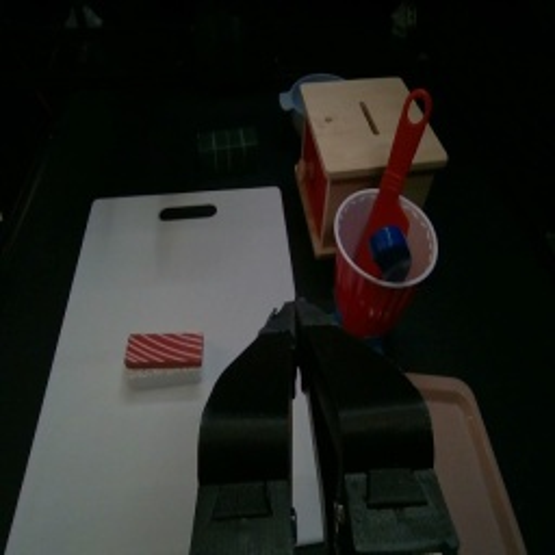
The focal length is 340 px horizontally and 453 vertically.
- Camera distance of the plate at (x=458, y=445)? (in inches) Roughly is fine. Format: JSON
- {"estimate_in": 13}
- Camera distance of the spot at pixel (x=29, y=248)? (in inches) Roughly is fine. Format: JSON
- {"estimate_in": 17}
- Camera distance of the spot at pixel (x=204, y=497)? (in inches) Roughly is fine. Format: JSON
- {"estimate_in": 3}
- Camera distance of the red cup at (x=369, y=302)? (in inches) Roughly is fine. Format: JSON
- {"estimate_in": 13}
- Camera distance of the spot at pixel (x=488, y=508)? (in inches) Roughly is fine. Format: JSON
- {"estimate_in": 12}
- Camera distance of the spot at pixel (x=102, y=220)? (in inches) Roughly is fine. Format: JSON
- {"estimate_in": 18}
